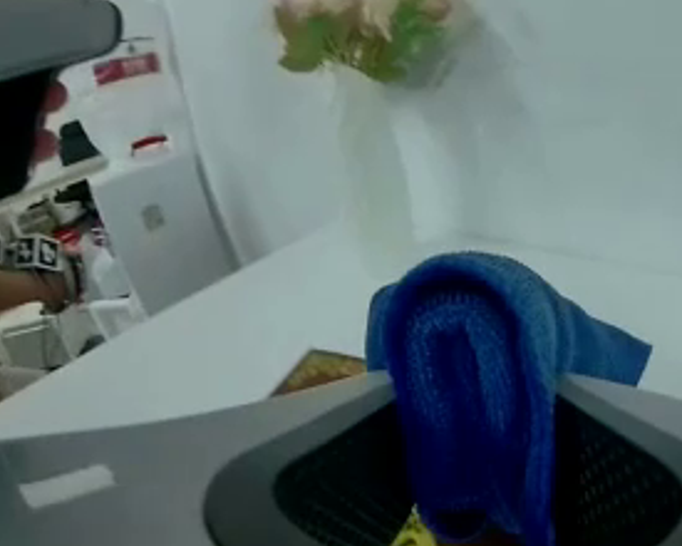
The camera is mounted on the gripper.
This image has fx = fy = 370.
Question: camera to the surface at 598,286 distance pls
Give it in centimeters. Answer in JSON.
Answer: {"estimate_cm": 26.9}

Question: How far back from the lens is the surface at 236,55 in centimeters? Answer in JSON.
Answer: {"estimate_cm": 66.8}

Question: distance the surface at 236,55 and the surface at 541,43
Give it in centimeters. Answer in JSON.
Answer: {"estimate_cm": 60.7}

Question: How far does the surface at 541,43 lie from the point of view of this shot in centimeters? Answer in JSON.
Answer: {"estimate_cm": 23.8}

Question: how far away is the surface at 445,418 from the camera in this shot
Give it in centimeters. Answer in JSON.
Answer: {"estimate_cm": 9.4}

